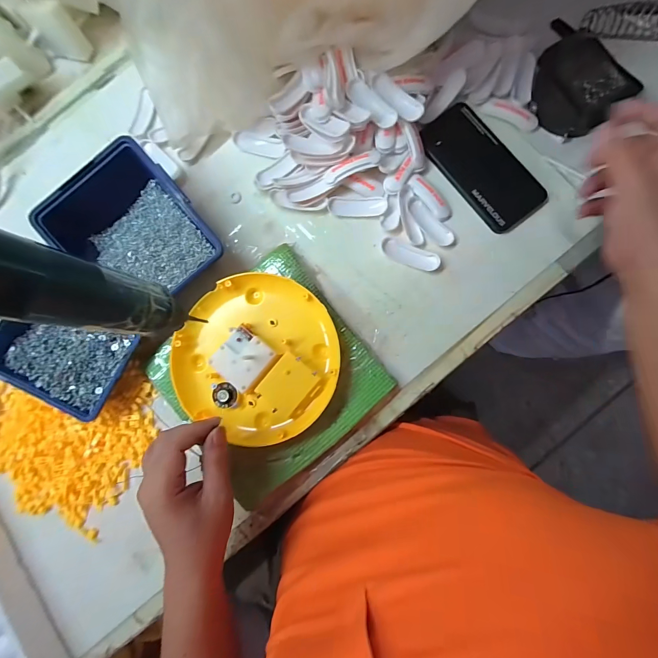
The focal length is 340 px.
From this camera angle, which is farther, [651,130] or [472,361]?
[472,361]

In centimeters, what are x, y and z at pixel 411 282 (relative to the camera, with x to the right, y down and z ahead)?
(10.0, -5.6, 40.0)

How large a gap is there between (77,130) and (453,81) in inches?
19.41

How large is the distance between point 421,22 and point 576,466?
47.89 inches

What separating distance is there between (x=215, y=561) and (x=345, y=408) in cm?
18.8

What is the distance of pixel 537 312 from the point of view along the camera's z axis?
2.724 feet

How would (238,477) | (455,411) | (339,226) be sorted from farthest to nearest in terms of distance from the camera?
(455,411), (339,226), (238,477)

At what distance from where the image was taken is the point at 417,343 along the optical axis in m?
0.40

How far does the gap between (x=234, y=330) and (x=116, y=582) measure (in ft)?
1.12

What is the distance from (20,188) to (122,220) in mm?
168

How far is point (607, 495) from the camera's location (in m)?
0.97

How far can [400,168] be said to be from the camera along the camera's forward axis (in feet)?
1.30

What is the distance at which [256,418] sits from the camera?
1.263 feet

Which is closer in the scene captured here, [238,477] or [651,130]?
[651,130]

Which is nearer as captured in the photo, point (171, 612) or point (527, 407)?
point (171, 612)

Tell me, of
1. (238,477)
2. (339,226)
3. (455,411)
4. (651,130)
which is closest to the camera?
(651,130)

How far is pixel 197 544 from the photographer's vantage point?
0.942 feet

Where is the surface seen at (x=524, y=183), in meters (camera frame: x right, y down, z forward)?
(0.234, -0.173, 0.396)

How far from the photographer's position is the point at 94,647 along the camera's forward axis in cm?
39.8

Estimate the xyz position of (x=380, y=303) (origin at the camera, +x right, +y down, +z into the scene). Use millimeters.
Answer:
(62, -31, 403)

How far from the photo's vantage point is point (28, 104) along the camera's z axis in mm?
465

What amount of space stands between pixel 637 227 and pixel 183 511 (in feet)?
1.43

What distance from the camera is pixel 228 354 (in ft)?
1.19
